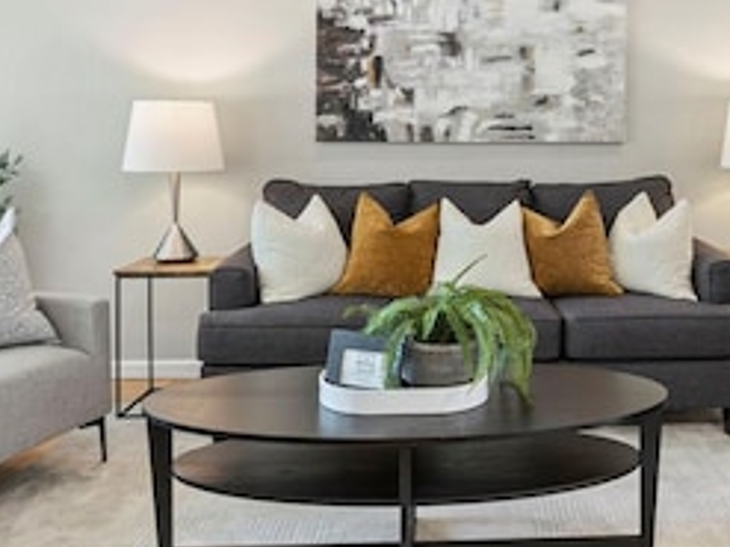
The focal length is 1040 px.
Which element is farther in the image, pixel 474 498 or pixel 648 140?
pixel 648 140

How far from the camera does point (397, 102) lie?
4.92 m

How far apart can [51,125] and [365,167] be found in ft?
5.01

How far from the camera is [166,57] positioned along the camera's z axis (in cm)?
504

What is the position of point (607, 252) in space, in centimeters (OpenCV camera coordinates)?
(104, -9, 437)

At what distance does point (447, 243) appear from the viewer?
14.4 ft

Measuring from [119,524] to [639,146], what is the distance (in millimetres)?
2966

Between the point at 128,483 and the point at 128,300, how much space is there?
171 centimetres

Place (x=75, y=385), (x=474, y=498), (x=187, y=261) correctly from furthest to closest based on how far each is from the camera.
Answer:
1. (x=187, y=261)
2. (x=75, y=385)
3. (x=474, y=498)

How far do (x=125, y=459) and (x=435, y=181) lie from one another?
189cm

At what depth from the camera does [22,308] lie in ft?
12.1

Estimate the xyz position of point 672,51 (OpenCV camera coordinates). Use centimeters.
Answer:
(150, -108, 485)

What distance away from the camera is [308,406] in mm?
2836

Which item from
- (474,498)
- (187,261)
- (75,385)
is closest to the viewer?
(474,498)

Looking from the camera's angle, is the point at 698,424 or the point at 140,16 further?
the point at 140,16

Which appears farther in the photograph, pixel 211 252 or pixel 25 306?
pixel 211 252

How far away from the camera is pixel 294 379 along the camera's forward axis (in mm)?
3149

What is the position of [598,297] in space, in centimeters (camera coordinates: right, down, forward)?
(97, 9, 425)

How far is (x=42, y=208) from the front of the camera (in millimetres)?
5201

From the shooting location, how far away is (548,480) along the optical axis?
2672 millimetres

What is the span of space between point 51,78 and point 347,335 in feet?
9.65

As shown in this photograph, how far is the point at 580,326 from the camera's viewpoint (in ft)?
12.9

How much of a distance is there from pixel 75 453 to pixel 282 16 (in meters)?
2.22
